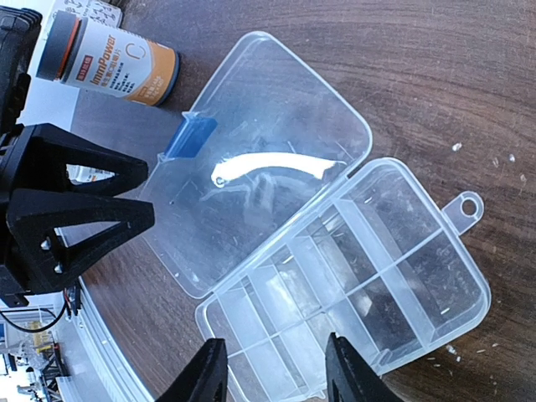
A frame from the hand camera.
viewer distance to the cells near 419,285:
0.092 metres
the cells near 419,285 left-right offset:
right: 0.053 metres
the labelled bottle near 109,63 distance (gripper tips):
0.199 metres
the cells near 419,285 offset above or below gripper aim (wrist camera):
up: 0.021 metres
